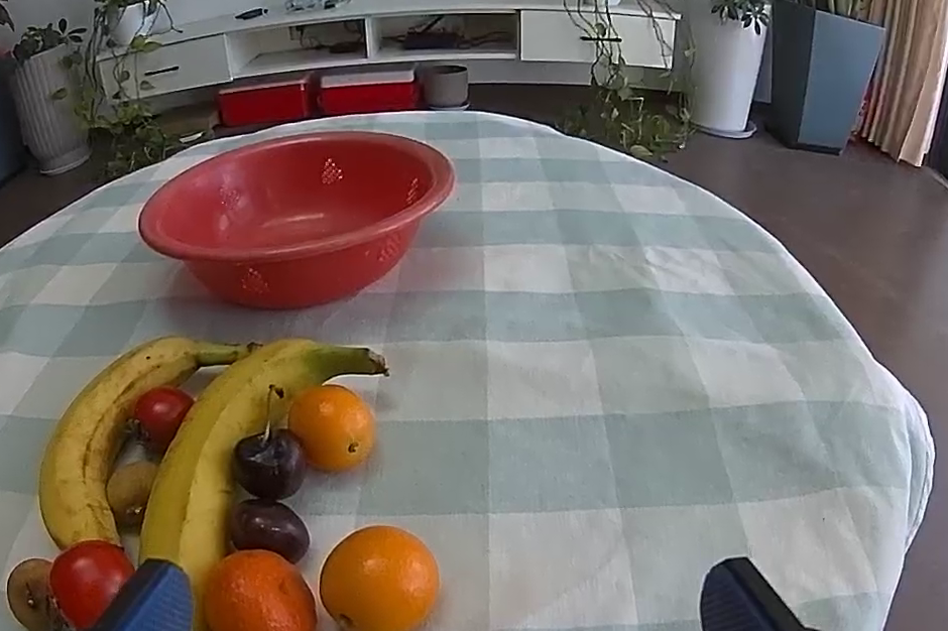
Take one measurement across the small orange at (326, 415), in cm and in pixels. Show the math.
True span ≈ 3.8 cm
Edge pixels: (310, 388), (357, 465)
Span in the image = √((357 − 310)² + (465 − 388)²) = 90 px
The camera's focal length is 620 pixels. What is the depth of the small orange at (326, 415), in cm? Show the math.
Depth = focal length × true span / span in the image = 620 × 3.8 / 90 = 26.2 cm
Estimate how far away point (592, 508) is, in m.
0.24
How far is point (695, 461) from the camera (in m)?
0.26
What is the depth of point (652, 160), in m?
1.73
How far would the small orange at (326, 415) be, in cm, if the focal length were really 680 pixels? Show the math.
Depth = focal length × true span / span in the image = 680 × 3.8 / 90 = 28.7 cm
